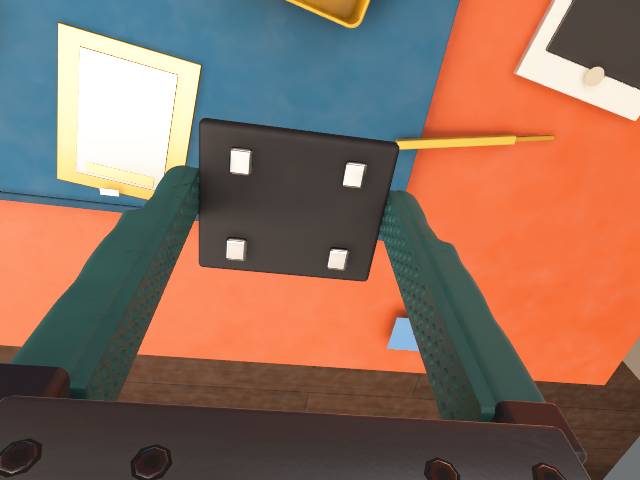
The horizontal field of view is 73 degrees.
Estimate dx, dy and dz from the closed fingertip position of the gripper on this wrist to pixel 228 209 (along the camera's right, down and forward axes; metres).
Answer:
(-0.024, 0.005, -0.005)

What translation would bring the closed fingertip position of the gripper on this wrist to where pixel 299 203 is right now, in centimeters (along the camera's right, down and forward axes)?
(0.2, 0.2, -0.5)

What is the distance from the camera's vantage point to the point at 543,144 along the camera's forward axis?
50.6 cm

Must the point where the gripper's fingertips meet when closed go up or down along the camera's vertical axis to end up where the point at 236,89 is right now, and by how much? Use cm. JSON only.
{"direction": "up", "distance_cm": 13.5}

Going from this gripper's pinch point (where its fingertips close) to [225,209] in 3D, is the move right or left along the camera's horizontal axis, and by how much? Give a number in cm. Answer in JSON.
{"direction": "left", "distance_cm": 2.5}

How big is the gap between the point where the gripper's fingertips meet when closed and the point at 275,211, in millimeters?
9

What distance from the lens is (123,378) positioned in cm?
9.3

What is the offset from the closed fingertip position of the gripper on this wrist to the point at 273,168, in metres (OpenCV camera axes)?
(-0.006, -0.009, -0.013)

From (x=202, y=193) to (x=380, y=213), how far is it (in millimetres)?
66

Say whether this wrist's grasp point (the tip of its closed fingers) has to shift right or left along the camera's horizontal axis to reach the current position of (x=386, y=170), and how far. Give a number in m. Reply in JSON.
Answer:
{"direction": "right", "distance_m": 0.034}

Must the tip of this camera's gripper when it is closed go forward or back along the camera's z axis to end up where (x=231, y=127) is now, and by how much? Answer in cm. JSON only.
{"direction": "back", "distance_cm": 2.1}

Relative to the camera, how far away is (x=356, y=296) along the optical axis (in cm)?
60.6

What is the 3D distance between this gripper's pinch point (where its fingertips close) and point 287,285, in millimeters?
430

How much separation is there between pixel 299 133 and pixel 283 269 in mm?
56

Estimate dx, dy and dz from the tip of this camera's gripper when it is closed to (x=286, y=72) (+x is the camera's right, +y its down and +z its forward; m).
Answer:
(-0.023, -0.150, 0.264)

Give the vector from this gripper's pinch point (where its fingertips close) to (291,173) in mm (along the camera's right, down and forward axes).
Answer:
(0, -8, -12)

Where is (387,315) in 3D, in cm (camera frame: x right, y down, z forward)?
(9.7, 10.9, 62.8)

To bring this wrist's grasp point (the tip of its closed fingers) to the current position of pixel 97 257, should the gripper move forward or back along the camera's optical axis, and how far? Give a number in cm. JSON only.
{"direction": "back", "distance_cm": 6.4}

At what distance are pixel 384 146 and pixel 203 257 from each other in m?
0.082

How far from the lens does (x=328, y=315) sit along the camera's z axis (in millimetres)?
621
